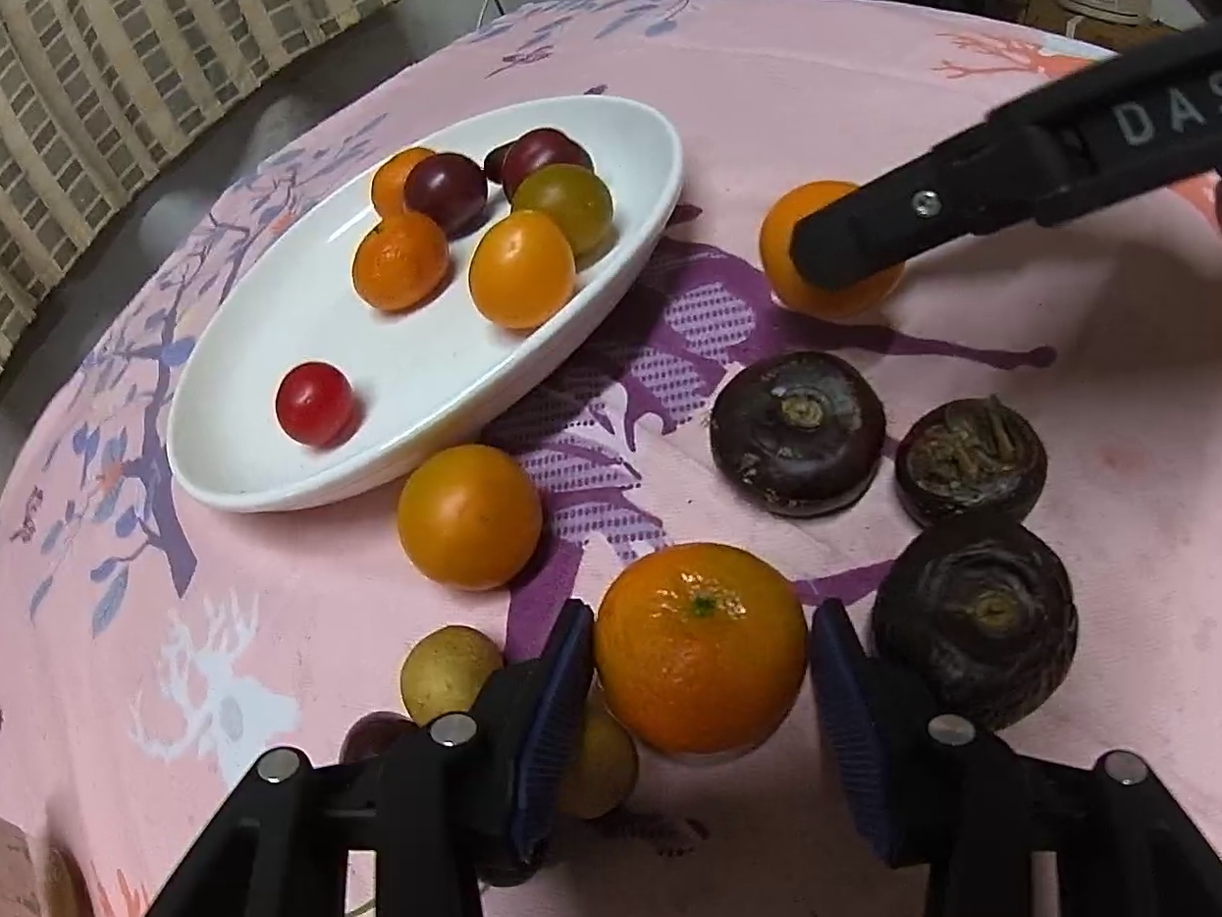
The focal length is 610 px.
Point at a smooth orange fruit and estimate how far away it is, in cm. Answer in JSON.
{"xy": [698, 625], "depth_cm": 10.3}
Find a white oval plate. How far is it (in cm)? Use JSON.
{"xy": [430, 372], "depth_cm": 20.1}
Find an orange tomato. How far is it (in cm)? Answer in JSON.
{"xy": [523, 266], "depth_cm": 17.6}
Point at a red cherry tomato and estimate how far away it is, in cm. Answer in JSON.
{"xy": [316, 404], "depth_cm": 17.5}
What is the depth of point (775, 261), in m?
0.15
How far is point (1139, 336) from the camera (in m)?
0.15
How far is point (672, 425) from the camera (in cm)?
17.3
